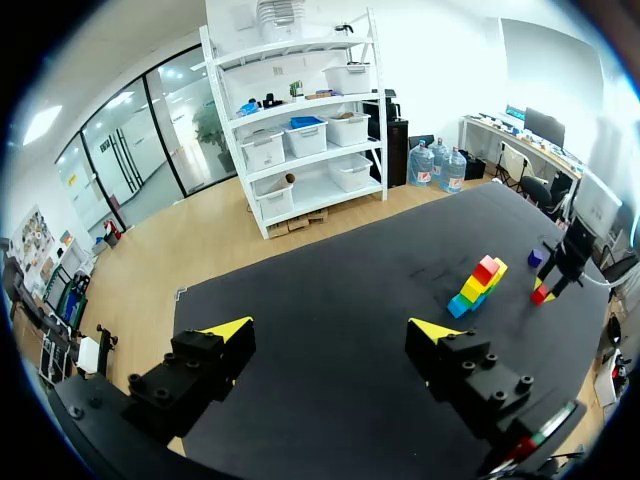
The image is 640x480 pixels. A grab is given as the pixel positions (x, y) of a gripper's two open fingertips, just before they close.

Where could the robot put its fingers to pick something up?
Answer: [[477, 258], [499, 293]]

